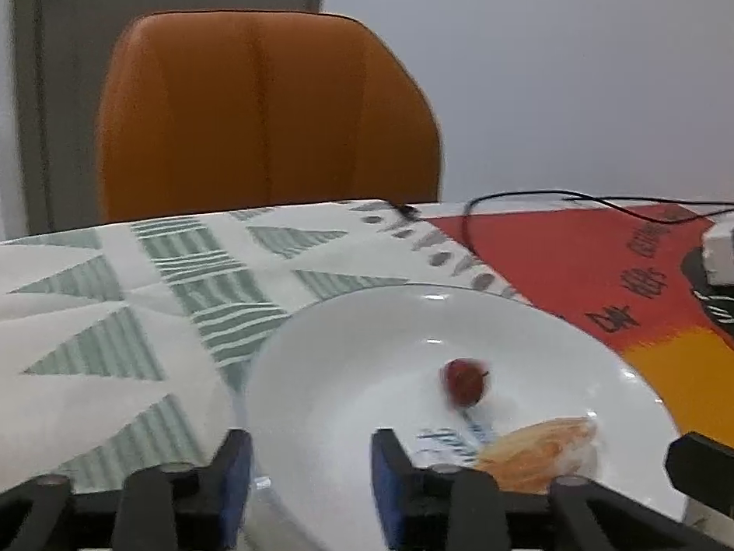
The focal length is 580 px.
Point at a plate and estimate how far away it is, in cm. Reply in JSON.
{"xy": [355, 363], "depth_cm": 29.7}
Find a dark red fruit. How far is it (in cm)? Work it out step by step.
Position in the image: (463, 374)
Edge pixels: (464, 359), (464, 408)
Size in the image = 408 - 359 = 49 px
Actual size ~ 2.5 cm
Depth = focal length * actual size / size in the image = 580 * 2.5 / 49 = 29.6 cm
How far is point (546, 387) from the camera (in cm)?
29.7
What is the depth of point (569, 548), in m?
0.076
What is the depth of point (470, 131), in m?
1.152
